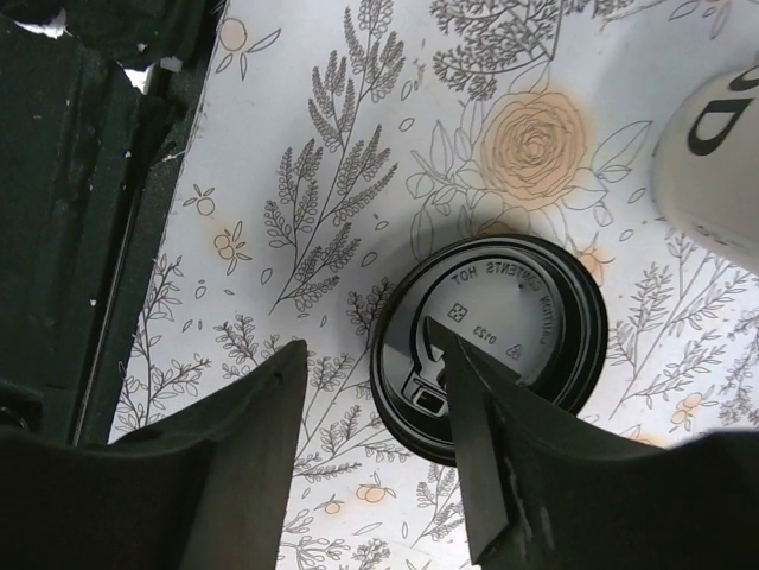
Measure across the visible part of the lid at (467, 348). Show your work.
Physical size ~ 9.0 cm
Endpoints: (373, 388), (599, 293)
Size in pixels = sqrt((599 - 373)**2 + (388 - 293)**2) = 245 px
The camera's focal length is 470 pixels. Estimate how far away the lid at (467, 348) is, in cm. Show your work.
Depth = focal length * physical size / size in pixels = 470 * 9.0 / 245 = 17.3 cm
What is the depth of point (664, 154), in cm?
16.5
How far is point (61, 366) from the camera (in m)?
0.167
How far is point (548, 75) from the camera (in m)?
0.153
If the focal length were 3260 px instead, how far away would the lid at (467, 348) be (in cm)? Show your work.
Depth = focal length * physical size / size in pixels = 3260 * 9.0 / 245 = 119.8 cm
